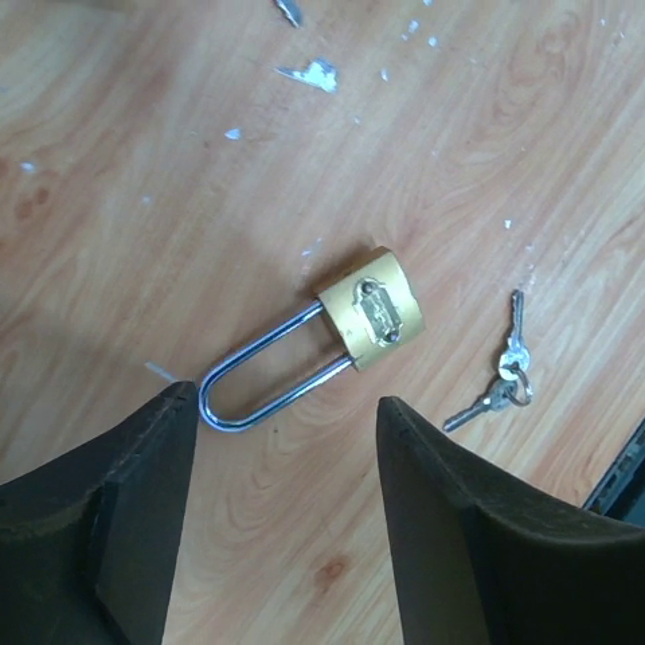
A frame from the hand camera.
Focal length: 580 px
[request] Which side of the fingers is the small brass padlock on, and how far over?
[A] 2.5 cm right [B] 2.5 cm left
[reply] [A]
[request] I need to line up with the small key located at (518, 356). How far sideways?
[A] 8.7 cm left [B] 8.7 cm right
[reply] [B]
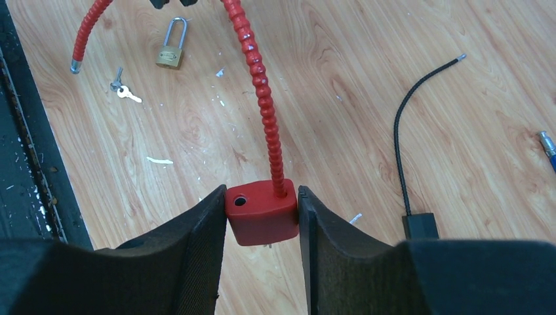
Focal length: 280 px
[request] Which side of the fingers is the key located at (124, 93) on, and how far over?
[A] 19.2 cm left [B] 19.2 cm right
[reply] [A]
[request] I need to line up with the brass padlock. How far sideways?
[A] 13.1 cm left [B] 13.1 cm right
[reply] [A]
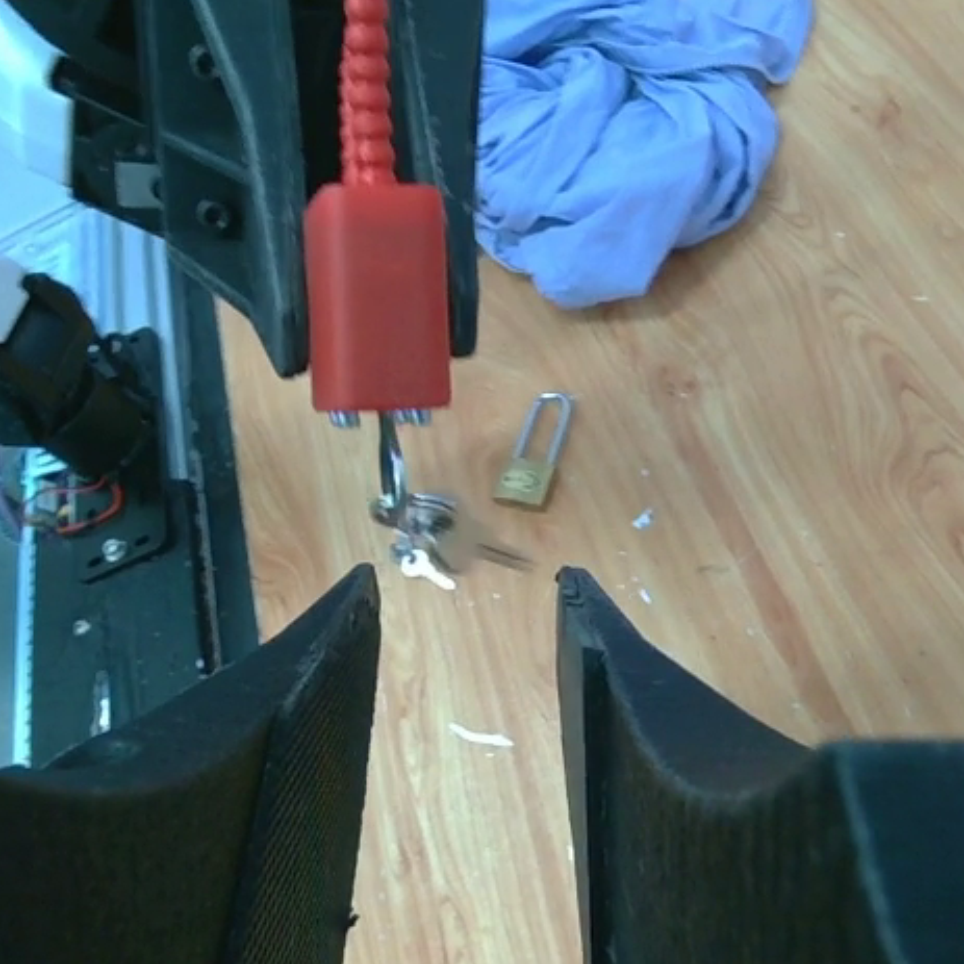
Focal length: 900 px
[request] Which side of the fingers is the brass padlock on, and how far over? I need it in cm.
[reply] 1.5 cm right
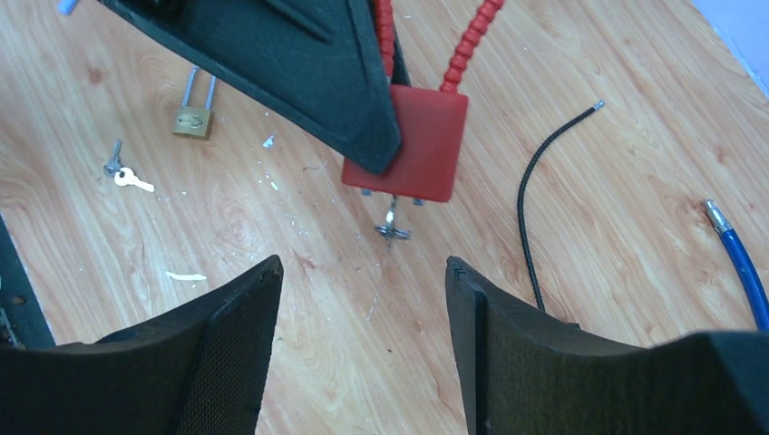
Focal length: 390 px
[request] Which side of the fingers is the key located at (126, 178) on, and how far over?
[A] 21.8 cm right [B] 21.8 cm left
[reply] [B]
